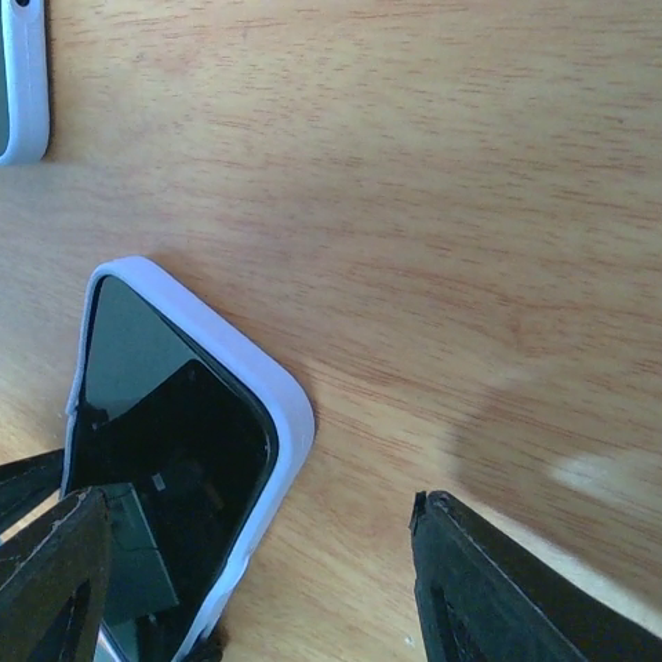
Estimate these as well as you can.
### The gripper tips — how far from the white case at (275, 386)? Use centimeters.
3.2

